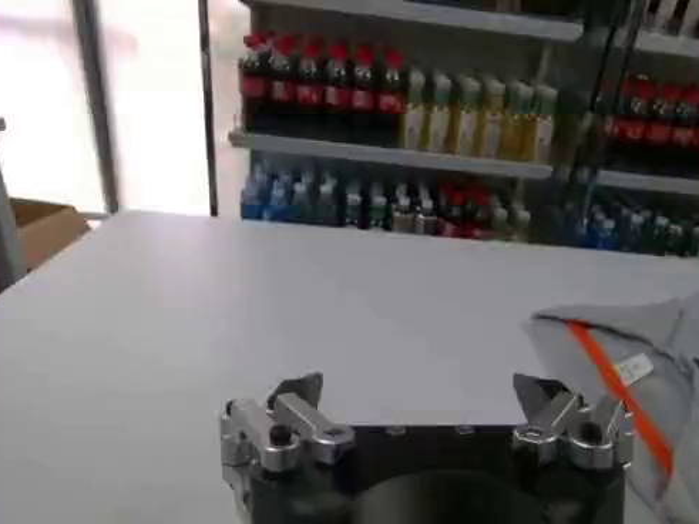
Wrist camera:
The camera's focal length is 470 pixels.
Question: what is distance of the surface at <419, 63> to the camera
Answer: It's roughly 1.53 m from the lens.

Question: I need to know which is nearer the camera, the surface at <135, 184> or the surface at <284, 110>.
Answer: The surface at <284, 110> sits closer.

Question: For this image, is the surface at <50, 178> less than 1 m away from the camera? True or false?
Answer: False

Question: Can you tell if the surface at <298, 200> is closer to the camera than the surface at <349, 396>? True or false?
Answer: False

Question: Compute the norm of the vector from the surface at <419, 63> to the surface at <496, 191>.
Answer: My estimate is 0.49 m.

Question: distance camera the surface at <496, 191>
Answer: I'd estimate 1.53 m.

Question: Measure how far the surface at <349, 396> and the surface at <284, 110> are from each other.
Answer: Close to 1.11 m.

